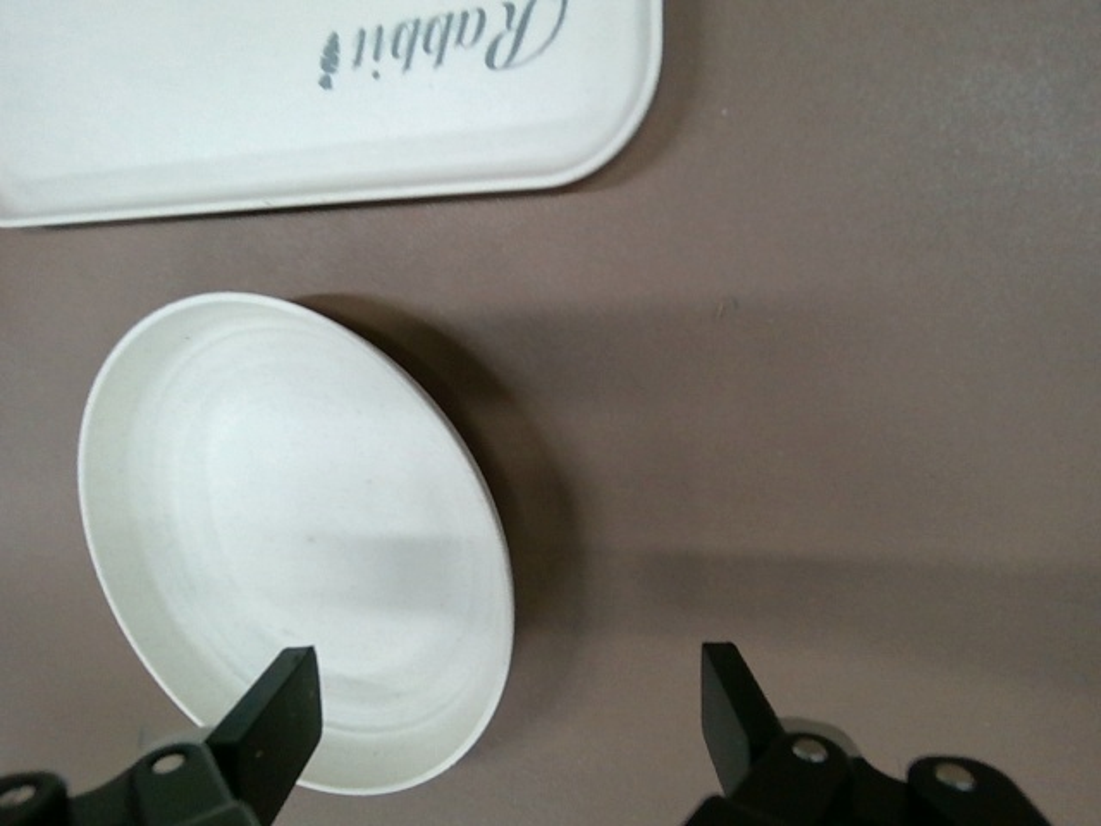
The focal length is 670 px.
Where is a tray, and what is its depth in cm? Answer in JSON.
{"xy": [258, 104], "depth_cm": 22.7}
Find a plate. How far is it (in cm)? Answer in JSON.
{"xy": [293, 517], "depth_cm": 27.1}
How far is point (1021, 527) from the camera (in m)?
0.18
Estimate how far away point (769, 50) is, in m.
0.17
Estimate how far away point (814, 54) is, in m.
0.17
